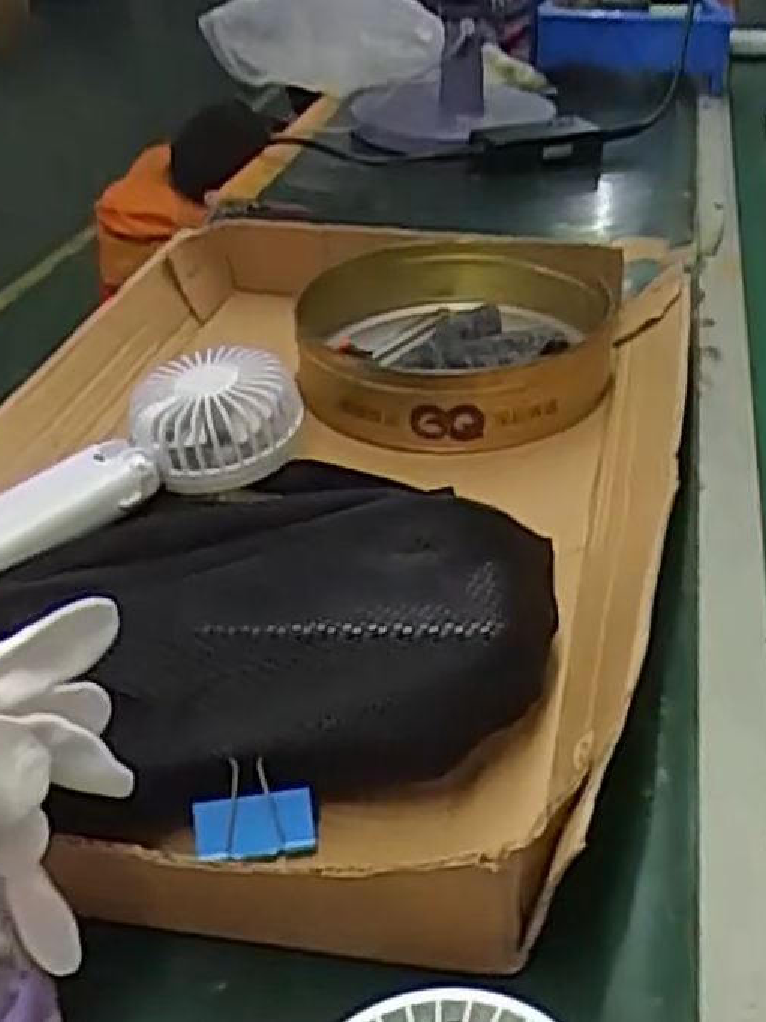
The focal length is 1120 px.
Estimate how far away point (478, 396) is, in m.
0.668
